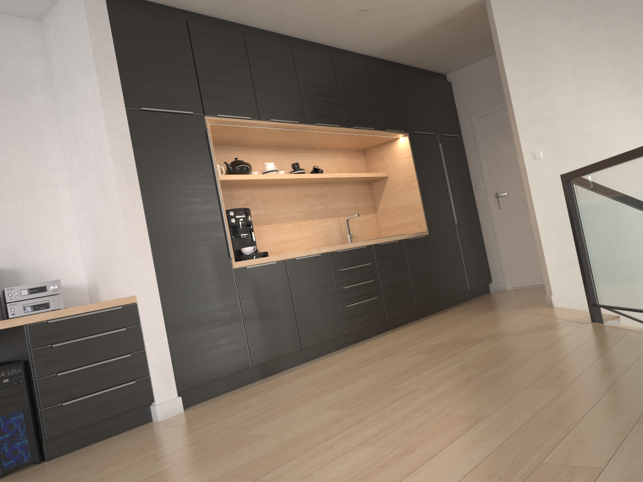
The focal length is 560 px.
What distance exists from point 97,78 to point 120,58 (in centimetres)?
23

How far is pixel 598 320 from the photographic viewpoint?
365 centimetres

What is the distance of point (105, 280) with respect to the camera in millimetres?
3533

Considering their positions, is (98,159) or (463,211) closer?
(98,159)

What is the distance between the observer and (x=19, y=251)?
11.2ft

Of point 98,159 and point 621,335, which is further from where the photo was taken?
point 98,159

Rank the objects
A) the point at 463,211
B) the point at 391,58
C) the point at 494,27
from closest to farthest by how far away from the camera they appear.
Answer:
the point at 494,27, the point at 391,58, the point at 463,211

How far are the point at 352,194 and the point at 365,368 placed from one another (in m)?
2.67

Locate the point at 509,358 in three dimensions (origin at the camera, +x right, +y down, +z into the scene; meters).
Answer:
(1.06, 0.66, 3.13)

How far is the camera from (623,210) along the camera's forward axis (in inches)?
124

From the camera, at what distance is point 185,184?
12.1 ft

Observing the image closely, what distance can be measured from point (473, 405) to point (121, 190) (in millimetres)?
2311

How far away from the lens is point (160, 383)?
3312mm

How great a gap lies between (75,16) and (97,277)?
1.63m

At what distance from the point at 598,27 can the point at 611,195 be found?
2297 mm

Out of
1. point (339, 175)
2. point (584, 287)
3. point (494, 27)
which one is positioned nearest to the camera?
point (584, 287)

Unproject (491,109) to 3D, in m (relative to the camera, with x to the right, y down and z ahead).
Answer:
(1.97, -1.53, 6.47)

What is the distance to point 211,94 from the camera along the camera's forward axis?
3981 mm

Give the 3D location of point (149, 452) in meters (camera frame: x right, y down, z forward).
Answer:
(-0.82, 1.00, 2.65)

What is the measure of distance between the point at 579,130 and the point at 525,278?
2.18 meters

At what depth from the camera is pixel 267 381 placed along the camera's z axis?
3813 millimetres

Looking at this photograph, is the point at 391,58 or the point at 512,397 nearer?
the point at 512,397

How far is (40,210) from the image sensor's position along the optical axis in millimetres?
3563
